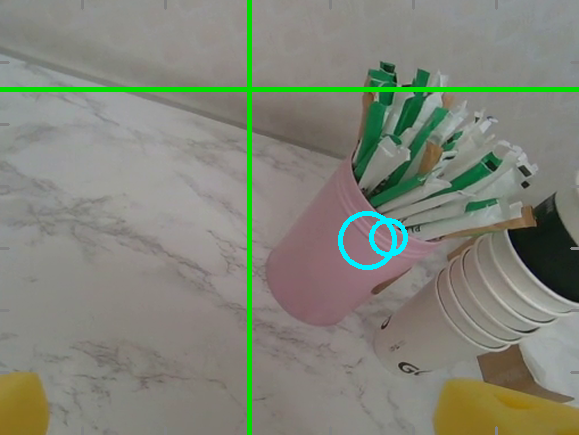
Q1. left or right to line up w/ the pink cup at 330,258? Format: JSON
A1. {"estimate": "right"}

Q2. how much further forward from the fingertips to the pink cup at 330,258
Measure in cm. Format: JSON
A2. {"estimate_cm": 27.4}

